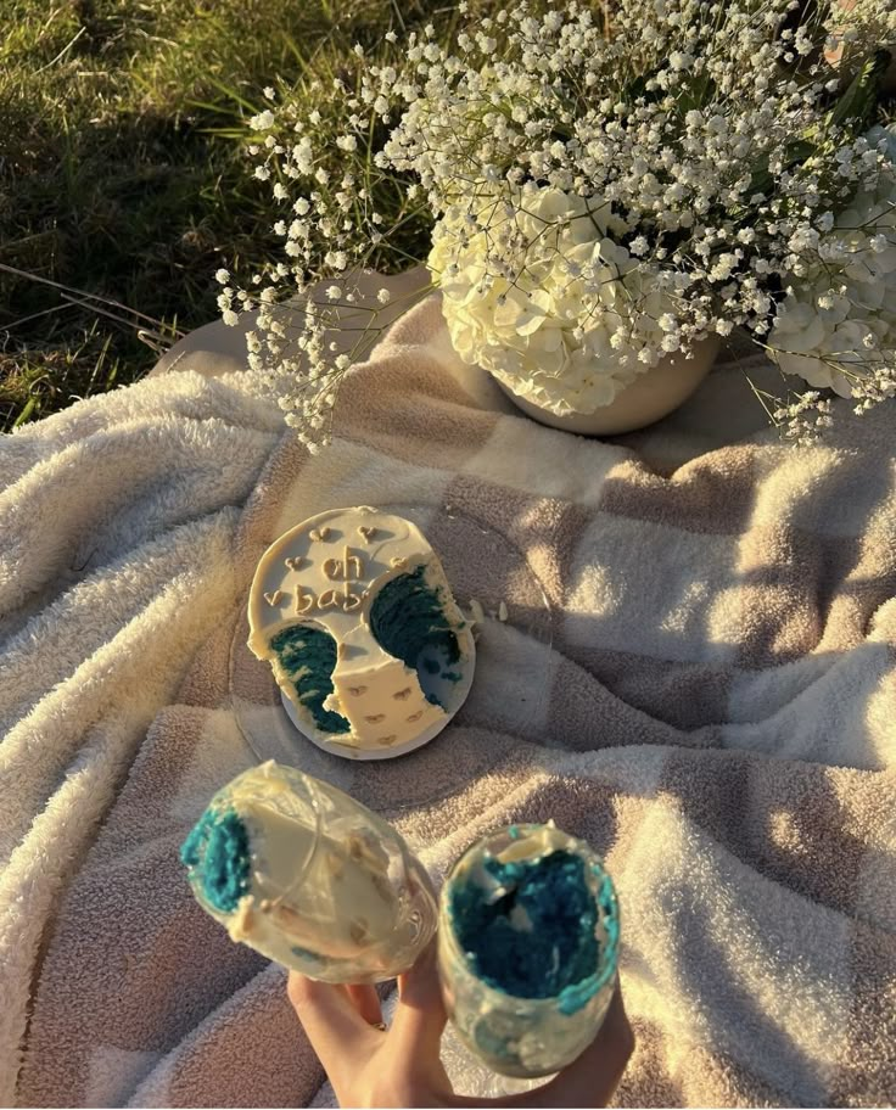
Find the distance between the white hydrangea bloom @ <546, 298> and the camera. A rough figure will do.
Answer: Estimated at 95 centimeters.
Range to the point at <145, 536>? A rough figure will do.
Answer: 109 centimeters, roughly.
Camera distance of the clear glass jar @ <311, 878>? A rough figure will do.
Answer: 73 centimeters.
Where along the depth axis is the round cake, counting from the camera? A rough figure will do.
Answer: Around 97 centimeters.
